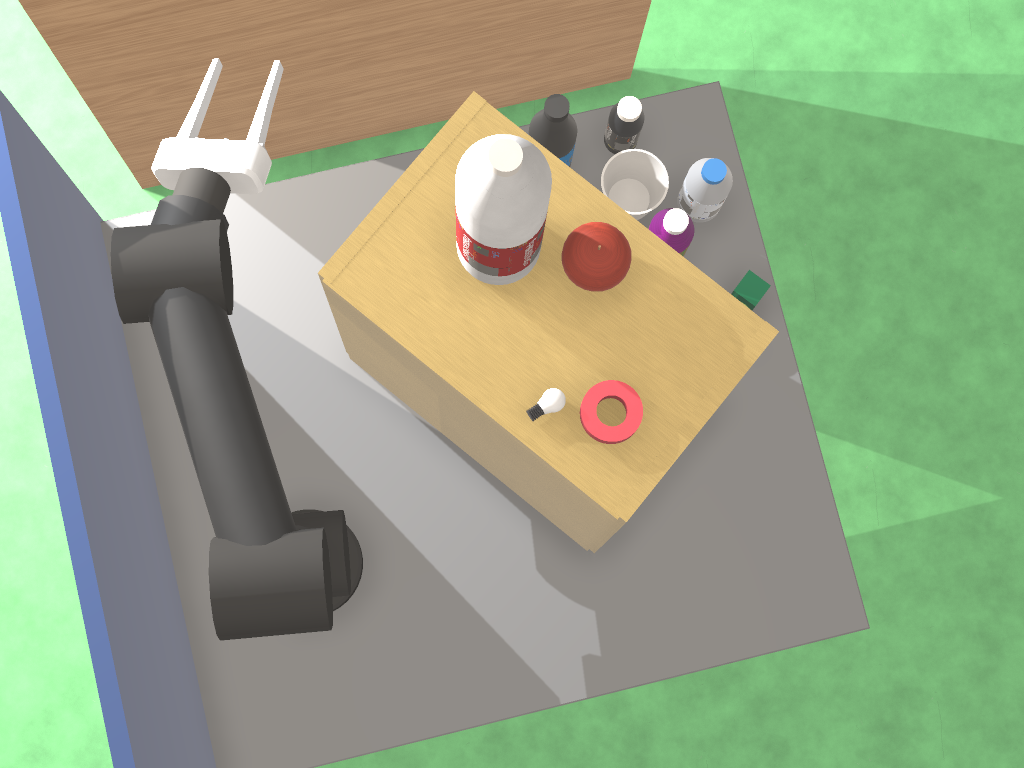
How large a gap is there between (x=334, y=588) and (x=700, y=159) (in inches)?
27.70

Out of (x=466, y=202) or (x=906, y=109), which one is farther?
(x=906, y=109)

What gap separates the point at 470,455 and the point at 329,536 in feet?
0.874

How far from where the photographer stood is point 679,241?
2145 mm

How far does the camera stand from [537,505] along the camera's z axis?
2155 millimetres

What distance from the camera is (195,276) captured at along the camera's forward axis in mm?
1754

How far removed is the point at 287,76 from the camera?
8.601 feet

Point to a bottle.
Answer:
(624, 125)

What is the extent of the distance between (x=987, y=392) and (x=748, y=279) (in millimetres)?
898

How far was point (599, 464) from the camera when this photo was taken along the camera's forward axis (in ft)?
5.811

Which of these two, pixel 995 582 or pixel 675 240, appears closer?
pixel 675 240

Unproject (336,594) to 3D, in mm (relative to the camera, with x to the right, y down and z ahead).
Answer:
(-206, 247, 2035)

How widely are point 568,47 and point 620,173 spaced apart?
60.7 centimetres

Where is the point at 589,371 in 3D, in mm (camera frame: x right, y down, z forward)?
(80, -13, 1787)

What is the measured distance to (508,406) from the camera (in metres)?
1.779

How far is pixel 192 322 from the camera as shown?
5.729ft

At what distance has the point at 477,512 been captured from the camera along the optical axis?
2.203 meters

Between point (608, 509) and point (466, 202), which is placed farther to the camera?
point (608, 509)

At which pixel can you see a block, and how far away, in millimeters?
[750,290], 2225 millimeters
